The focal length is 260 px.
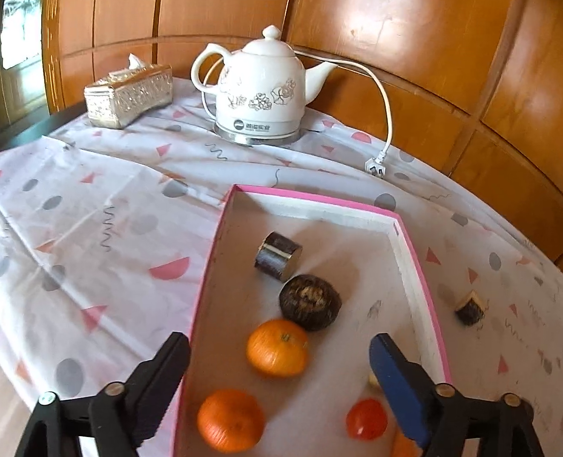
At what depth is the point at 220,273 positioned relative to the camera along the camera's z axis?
216 mm

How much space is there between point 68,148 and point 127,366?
1.435 feet

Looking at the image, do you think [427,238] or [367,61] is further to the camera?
[367,61]

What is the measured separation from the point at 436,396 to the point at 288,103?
403 millimetres

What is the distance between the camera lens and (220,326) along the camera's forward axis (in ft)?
0.603

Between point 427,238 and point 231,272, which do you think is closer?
point 231,272

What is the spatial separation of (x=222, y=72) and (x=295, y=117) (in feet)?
0.480

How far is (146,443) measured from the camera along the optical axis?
110mm

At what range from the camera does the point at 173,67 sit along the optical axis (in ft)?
1.860

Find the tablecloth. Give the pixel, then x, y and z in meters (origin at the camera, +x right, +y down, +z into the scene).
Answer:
[81,238], at (-0.214, 0.003, 0.222)

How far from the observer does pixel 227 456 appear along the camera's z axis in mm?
115

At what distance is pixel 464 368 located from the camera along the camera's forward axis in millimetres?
189

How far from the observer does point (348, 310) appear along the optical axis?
21.3cm

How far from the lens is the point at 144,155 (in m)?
0.353

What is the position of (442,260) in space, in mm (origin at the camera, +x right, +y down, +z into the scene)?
(211, 35, 296)

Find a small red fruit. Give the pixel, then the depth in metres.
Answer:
(366,418), 0.127 metres

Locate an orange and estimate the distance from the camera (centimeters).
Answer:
(278,347), 14.7 centimeters

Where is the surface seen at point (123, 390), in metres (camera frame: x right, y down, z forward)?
(-0.050, 0.049, 0.059)

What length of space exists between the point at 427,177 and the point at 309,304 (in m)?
0.393

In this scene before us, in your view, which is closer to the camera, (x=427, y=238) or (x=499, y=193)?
(x=427, y=238)
